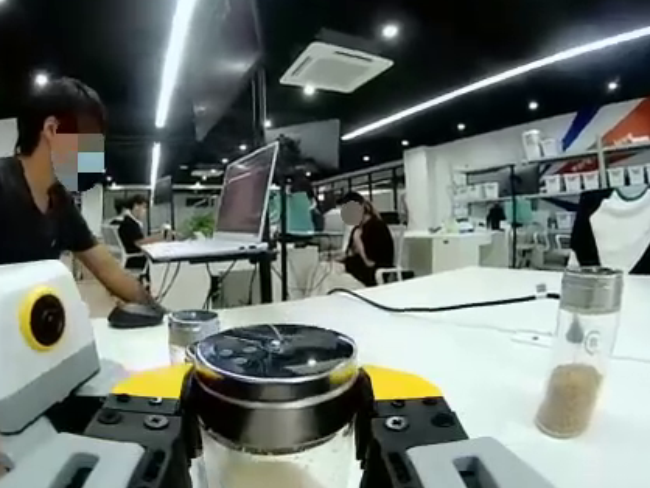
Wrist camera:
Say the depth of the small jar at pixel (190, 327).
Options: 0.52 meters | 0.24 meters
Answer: 0.24 meters
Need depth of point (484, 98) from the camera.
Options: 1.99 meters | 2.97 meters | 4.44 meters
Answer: 4.44 meters
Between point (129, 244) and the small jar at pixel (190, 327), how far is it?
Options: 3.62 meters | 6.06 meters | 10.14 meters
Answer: 3.62 meters
